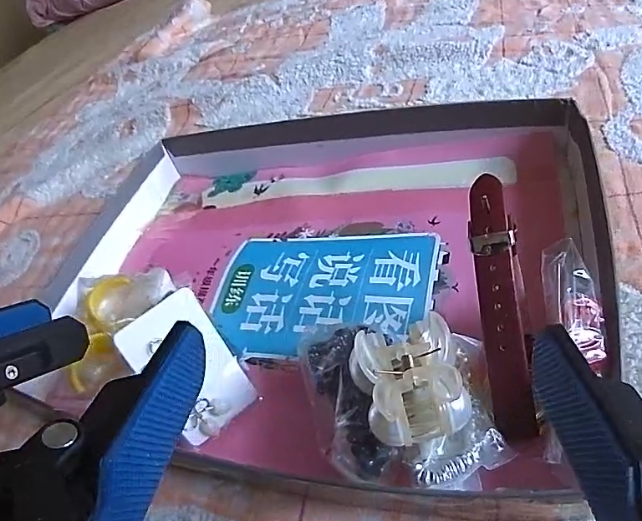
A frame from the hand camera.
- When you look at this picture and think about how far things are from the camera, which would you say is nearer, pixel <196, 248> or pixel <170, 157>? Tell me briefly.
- Going with pixel <196, 248>.
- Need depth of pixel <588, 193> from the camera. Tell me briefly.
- 23.0 cm.
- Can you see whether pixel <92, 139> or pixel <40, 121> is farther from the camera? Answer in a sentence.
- Pixel <40, 121> sits farther back.
